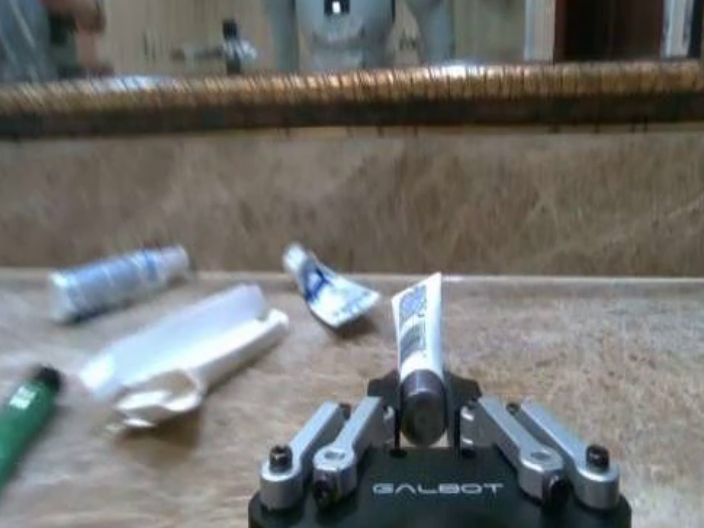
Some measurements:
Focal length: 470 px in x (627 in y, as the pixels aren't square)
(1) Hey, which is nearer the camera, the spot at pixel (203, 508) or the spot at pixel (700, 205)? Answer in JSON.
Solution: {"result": "spot at pixel (203, 508)"}
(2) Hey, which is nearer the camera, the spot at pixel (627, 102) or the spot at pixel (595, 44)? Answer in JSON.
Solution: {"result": "spot at pixel (627, 102)"}
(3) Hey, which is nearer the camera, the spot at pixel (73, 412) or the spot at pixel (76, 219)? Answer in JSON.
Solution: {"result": "spot at pixel (73, 412)"}
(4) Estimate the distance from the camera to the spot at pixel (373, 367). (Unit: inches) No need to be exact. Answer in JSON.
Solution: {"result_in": 15}
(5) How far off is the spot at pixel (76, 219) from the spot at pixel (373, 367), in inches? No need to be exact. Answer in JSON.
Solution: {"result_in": 18}
